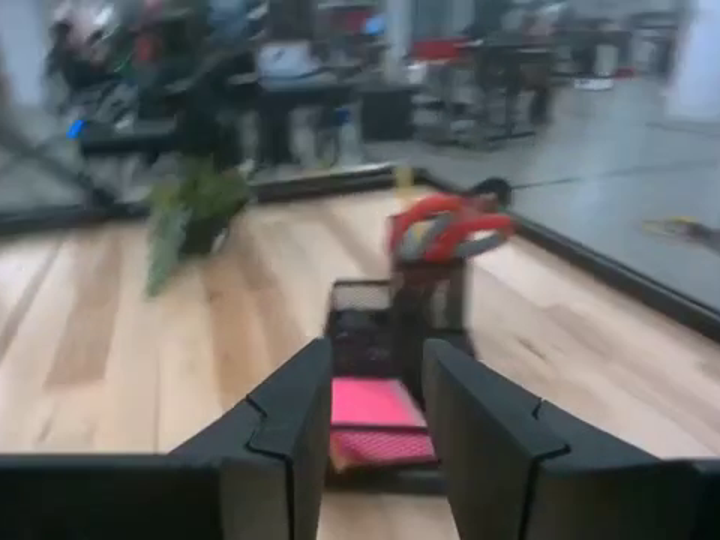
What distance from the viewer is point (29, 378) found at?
0.384 m

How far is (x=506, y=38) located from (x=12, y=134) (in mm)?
4867

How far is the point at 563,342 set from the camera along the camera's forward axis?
0.425m

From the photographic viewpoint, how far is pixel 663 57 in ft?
15.257

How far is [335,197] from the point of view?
0.830 metres

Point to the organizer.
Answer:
[398, 338]

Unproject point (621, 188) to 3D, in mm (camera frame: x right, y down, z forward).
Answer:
(1902, -595, 3656)

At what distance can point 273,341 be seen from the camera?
0.433 meters

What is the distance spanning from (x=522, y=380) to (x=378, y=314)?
0.129 metres

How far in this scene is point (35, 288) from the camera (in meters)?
0.532

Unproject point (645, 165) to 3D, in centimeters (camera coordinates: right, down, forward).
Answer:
(227.0, -83.0, 400.3)

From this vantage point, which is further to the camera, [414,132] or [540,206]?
[414,132]

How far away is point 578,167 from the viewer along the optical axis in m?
4.020

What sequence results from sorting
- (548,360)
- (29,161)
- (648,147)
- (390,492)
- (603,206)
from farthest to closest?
(648,147), (603,206), (29,161), (548,360), (390,492)

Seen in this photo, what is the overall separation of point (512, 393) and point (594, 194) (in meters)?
3.899

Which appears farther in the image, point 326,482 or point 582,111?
point 582,111

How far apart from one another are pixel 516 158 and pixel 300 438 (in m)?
4.604

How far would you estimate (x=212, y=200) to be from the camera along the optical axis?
577mm
